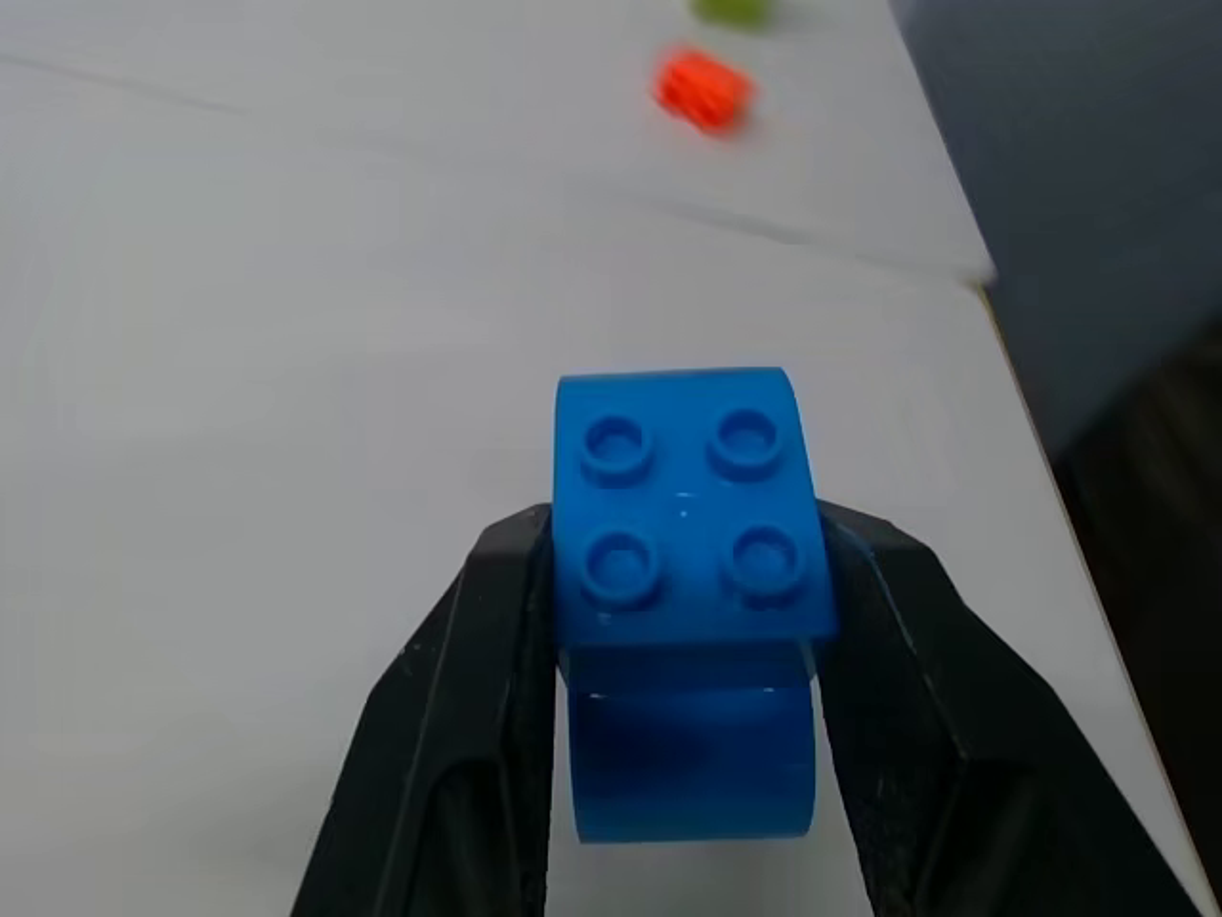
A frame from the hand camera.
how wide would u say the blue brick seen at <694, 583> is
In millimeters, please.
30 millimetres.
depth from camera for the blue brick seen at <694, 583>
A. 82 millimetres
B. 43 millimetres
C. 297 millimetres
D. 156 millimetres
A
